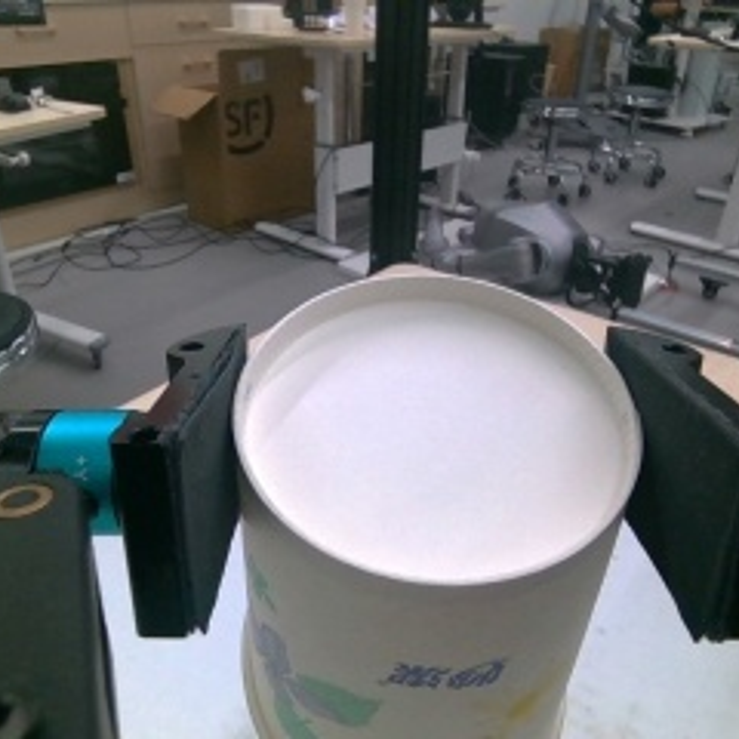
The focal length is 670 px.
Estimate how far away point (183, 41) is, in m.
2.677
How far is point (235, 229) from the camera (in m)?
2.680
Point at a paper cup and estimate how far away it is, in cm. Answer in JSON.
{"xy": [435, 423], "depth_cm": 9.3}
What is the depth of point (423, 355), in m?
0.101
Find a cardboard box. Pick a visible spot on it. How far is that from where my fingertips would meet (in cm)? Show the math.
Where the fingertips would meet: at (423, 413), depth ≈ 11.4 cm
Cardboard box: at (244, 115), depth ≈ 247.1 cm
Ahead = object depth − fingertip depth = 247.1 − 11.4 = 235.7 cm
Right of the fingertips ≈ -46.2 cm
Down from the fingertips ≈ -94.7 cm
Total distance = √(ahead² + right² + down²) = √(235.7² + (-46.2)² + (-94.7)²) = 258.2 cm
